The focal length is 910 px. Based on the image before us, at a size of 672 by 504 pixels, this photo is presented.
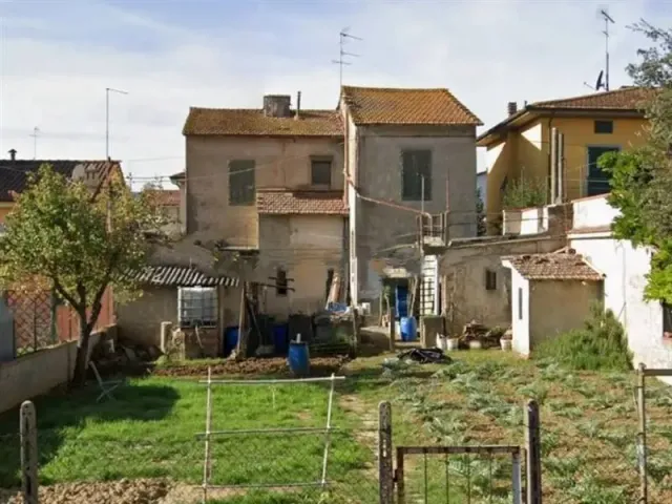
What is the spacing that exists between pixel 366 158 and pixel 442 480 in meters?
23.3

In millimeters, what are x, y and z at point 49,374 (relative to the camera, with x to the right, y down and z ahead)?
(-6208, 2654, 19641)

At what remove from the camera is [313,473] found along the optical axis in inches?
453

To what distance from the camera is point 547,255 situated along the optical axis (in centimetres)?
2606

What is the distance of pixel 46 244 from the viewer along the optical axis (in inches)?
758

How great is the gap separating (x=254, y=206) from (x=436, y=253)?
11164 millimetres

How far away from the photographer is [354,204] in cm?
3375

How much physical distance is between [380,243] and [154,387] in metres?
15.0

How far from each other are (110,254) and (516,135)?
21643mm

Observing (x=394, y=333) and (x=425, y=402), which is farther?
(x=394, y=333)

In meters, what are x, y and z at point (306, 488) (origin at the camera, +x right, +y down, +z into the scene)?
(-0.35, 2.73, 10.44)

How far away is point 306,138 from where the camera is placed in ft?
125

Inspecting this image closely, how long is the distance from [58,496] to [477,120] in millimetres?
26181

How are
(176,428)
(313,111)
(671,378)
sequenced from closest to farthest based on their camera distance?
(176,428) < (671,378) < (313,111)

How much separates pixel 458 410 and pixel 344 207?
19675mm

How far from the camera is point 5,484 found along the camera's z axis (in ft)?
37.4

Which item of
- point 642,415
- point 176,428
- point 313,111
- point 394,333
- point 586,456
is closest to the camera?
point 642,415

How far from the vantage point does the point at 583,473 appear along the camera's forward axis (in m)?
10.9

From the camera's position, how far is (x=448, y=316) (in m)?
28.1

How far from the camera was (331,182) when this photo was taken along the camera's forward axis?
1503 inches

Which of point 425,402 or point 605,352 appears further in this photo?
point 605,352

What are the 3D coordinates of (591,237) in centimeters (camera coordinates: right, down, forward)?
(706, -39, 2498)

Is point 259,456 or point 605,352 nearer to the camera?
point 259,456
